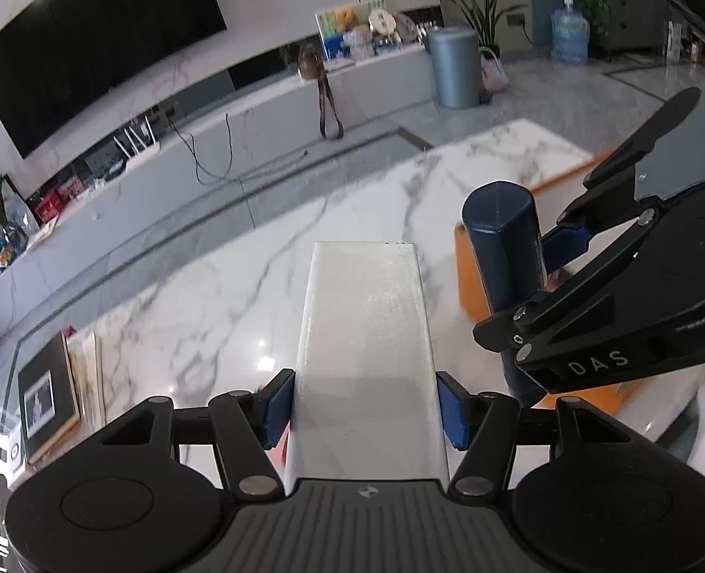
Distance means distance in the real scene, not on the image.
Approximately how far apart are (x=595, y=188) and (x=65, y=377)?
2.119 ft

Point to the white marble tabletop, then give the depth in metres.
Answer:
[228,306], 0.502 metres

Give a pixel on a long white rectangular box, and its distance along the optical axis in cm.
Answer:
(366, 356), 14.4 cm

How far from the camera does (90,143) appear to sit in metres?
1.401

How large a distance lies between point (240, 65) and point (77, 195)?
107.0 centimetres

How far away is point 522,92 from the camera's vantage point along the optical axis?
1.633 metres

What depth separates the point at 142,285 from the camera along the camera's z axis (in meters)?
1.311

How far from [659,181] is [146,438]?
162 mm

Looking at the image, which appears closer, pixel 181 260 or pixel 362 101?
pixel 181 260

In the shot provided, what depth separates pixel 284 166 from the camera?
159.9 centimetres

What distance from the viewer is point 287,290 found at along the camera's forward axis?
0.490 m

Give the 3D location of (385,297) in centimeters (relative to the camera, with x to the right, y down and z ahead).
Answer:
(1.5, 0.5, 16.3)

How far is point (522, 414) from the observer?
91 millimetres

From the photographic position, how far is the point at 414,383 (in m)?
0.135

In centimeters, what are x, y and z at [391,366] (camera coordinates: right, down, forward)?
(1.5, 3.1, 14.0)

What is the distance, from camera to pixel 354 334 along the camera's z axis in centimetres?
15.1

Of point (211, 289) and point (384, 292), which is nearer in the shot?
point (384, 292)

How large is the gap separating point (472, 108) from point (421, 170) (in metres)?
1.288
